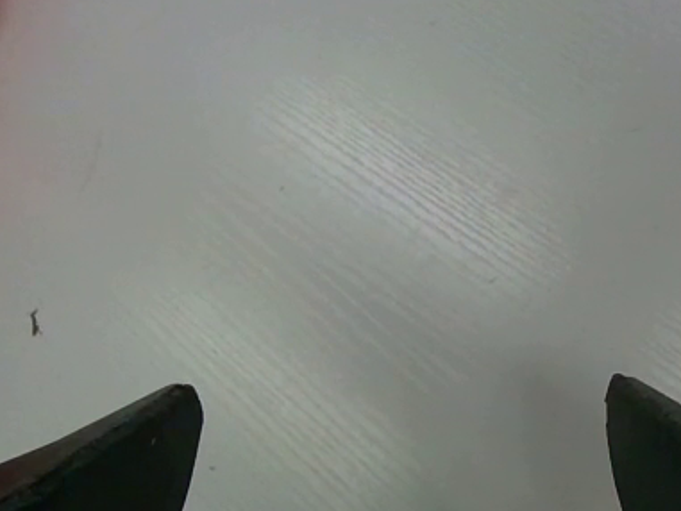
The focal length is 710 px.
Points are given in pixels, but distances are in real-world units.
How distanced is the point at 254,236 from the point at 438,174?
8.4 cm

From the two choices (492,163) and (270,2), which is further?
(270,2)

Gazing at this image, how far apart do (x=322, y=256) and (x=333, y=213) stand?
0.061ft

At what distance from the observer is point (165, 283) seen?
1.063ft

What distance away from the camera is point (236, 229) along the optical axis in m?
0.32

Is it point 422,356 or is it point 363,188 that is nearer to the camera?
point 422,356

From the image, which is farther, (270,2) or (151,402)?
(270,2)

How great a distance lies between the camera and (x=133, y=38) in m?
0.36

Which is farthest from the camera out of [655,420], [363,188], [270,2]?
[270,2]

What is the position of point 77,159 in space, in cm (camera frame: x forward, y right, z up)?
(35.5, -12.3, 4.5)

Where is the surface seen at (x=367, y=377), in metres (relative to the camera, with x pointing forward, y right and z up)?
(0.281, 0.011, -0.049)

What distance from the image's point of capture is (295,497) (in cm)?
28.3

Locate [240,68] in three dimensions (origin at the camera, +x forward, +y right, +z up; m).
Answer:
(0.331, -0.044, 0.083)

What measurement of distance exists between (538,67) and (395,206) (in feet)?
0.26

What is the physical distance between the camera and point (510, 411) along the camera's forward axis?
10.17 inches

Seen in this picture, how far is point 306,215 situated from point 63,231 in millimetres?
124

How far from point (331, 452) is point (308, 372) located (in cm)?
3.4

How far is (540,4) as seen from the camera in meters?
0.28

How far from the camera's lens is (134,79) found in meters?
0.35

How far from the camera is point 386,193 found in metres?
0.29

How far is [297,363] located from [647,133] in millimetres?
166

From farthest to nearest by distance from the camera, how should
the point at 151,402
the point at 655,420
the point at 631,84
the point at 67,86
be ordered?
the point at 67,86 → the point at 631,84 → the point at 151,402 → the point at 655,420

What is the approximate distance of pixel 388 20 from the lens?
30.8cm
